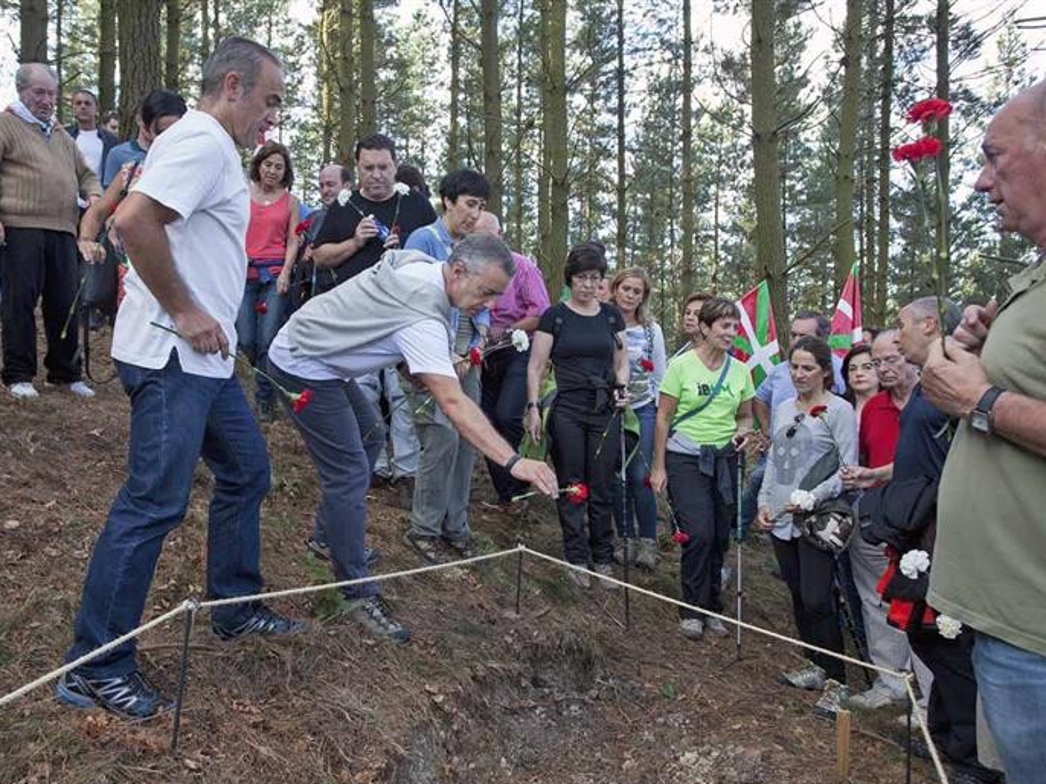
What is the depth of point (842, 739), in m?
4.035
